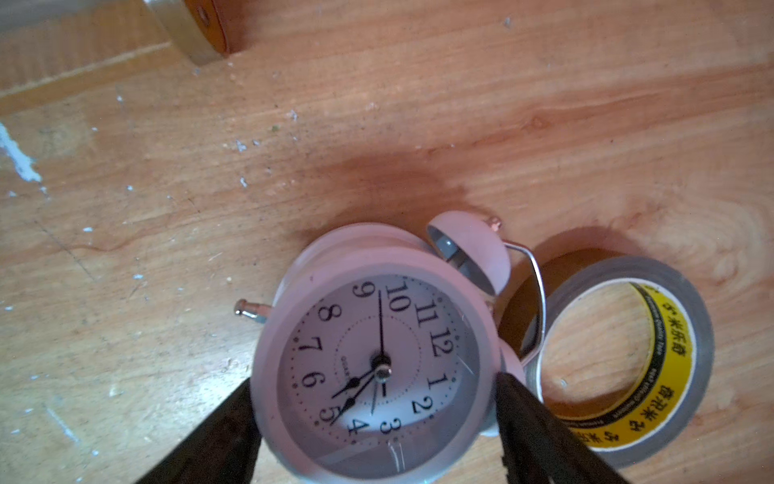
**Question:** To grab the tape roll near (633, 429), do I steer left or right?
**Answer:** Right, I think.

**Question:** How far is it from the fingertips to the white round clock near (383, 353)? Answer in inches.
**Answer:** My estimate: 0.6 in.

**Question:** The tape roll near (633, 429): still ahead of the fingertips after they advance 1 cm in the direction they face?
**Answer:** yes

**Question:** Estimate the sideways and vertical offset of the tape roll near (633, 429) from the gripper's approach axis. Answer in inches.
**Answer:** Go 5.2 in right and 2.4 in down.

